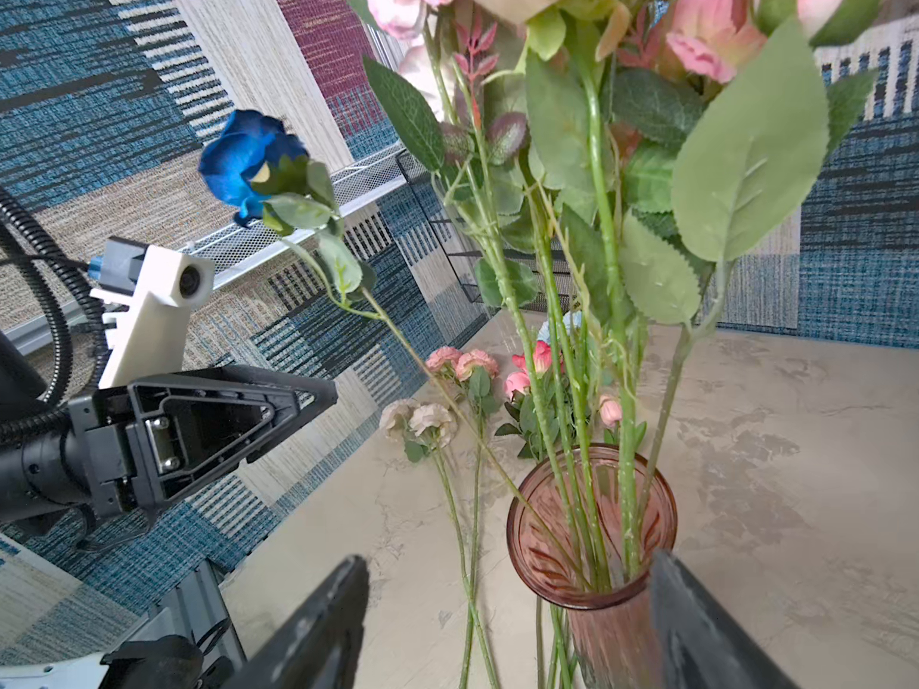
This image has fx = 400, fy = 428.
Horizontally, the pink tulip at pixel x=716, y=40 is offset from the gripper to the right.
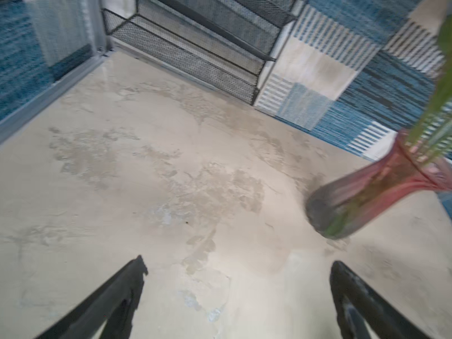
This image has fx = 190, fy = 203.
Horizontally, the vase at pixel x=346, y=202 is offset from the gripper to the right.
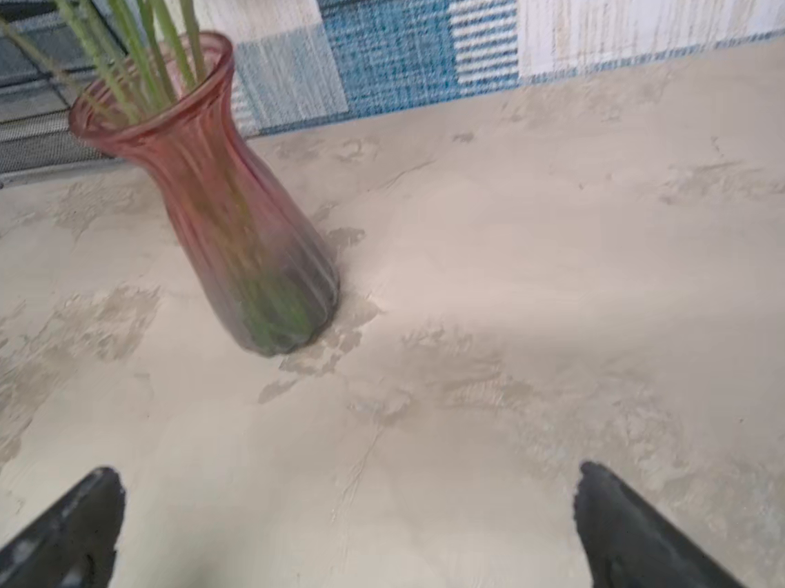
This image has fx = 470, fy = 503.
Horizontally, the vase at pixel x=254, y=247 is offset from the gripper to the left.
